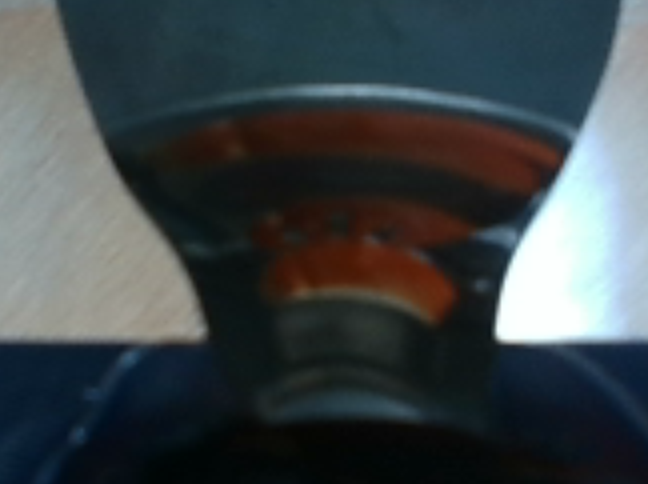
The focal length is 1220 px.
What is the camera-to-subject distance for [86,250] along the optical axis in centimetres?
27.5

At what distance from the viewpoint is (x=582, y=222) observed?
27.7 centimetres

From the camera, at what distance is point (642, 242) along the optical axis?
27.8 centimetres

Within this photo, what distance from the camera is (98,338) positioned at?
0.279 m

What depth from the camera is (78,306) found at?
0.909 feet

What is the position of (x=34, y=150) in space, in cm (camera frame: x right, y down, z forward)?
(-6.5, -2.1, 27.1)

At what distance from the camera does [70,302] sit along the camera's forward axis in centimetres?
27.7

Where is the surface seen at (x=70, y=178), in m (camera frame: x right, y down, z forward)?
(-0.057, -0.014, 0.272)

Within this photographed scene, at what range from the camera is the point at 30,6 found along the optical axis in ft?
0.873

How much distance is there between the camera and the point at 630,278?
0.914ft

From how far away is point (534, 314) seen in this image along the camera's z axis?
0.280 metres
